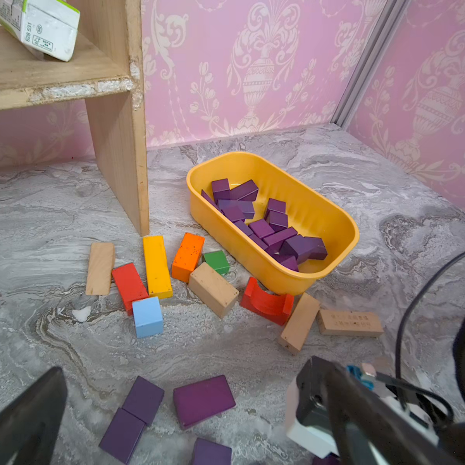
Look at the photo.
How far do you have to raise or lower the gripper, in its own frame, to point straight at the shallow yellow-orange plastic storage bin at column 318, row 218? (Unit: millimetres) Down by 88 millimetres
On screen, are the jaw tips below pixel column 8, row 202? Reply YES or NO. YES
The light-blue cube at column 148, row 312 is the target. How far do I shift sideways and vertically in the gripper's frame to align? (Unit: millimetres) Left by 53 millimetres and down by 122 millimetres
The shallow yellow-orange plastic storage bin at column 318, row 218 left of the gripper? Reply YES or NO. NO
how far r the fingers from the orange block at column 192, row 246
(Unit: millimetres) 267 millimetres
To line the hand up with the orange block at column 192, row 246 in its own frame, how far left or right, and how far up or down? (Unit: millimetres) Left by 5 millimetres and down by 96 millimetres
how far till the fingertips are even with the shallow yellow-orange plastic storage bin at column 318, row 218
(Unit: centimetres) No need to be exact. 32 centimetres
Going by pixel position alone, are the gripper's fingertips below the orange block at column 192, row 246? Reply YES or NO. YES
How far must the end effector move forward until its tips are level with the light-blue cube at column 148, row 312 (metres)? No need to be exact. 0.16 metres
